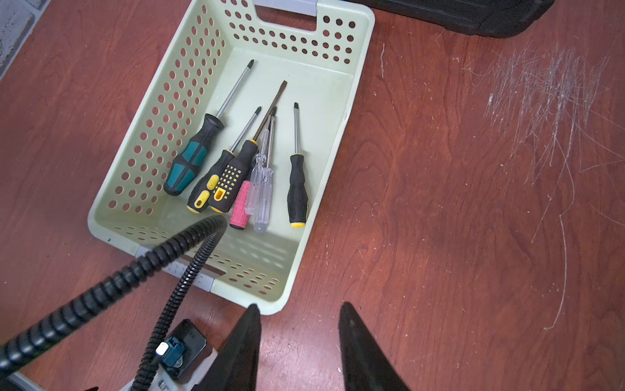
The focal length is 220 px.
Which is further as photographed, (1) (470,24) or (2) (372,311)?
(1) (470,24)

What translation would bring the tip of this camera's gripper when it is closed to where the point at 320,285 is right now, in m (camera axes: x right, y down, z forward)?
(0.018, 0.049, 0.159)

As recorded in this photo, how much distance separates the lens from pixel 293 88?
307 millimetres

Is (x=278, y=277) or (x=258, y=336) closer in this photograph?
(x=258, y=336)

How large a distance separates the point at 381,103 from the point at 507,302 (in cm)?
25.4

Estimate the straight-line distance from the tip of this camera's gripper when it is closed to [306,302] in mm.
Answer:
170

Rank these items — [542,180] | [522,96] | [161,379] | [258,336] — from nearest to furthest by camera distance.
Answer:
1. [258,336]
2. [161,379]
3. [542,180]
4. [522,96]

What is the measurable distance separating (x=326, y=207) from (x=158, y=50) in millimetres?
359

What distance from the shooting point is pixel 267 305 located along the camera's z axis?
0.18 m

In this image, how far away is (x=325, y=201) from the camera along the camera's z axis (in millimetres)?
273

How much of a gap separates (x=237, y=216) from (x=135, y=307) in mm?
167

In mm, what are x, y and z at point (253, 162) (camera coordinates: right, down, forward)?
(-66, -37, 287)

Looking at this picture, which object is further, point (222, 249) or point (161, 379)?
point (222, 249)

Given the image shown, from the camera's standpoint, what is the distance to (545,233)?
242 mm

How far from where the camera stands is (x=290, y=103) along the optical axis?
11.94 inches

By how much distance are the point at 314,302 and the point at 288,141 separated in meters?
0.19

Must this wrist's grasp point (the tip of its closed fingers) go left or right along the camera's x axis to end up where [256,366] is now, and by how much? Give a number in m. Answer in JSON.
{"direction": "left", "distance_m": 0.019}

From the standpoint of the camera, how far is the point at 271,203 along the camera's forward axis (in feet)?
0.91

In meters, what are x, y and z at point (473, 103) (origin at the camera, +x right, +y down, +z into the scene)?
(0.218, -0.106, 0.280)

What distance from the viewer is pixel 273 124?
0.968 feet

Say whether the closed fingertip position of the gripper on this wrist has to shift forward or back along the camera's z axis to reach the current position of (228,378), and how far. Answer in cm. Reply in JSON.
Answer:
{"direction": "back", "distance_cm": 3.6}

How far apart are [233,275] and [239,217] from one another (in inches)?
2.80

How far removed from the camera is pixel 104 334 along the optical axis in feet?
0.88

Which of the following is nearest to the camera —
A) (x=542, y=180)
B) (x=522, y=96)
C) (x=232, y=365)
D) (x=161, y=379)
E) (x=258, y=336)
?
(x=232, y=365)

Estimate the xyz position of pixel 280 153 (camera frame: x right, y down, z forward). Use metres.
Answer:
(-0.032, -0.048, 0.291)

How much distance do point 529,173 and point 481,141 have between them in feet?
0.20

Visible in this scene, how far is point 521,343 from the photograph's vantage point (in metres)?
0.22
